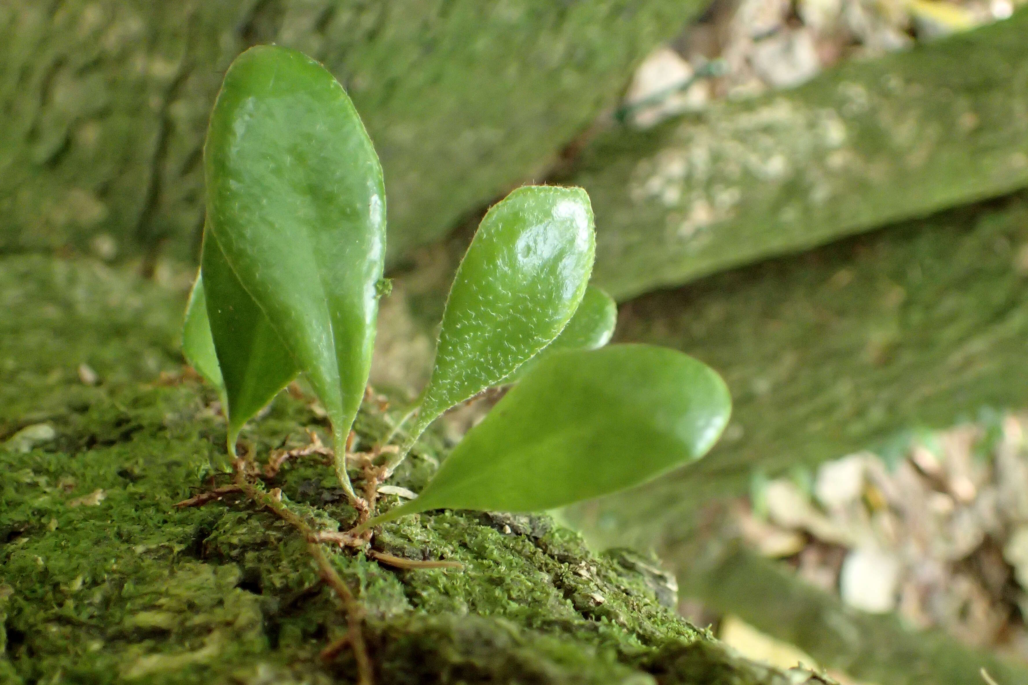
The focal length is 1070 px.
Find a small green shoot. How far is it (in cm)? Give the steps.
Position in the image: (296, 225)
Edges: (268, 46), (352, 499)
Size in the image = sqrt((352 - 268)^2 + (499 - 46)^2) = 461 px
Actual size: about 3.8 cm
Depth = focal length * actual size / size in the image = 1070 * 3.8 / 461 = 8.8 cm
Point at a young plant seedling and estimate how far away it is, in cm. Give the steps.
Position in the image: (487, 322)
Edges: (208, 175), (685, 462)
Size in the image = sqrt((685 - 208)^2 + (462 - 175)^2) = 557 px
Actual size: about 4.6 cm
Depth = focal length * actual size / size in the image = 1070 * 4.6 / 557 = 8.8 cm
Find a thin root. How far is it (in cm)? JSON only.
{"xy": [411, 562], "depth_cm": 9.1}
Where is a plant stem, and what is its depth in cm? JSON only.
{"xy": [342, 466], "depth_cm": 9.5}
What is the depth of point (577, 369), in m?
0.080
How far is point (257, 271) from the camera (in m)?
0.087
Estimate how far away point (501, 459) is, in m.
0.084
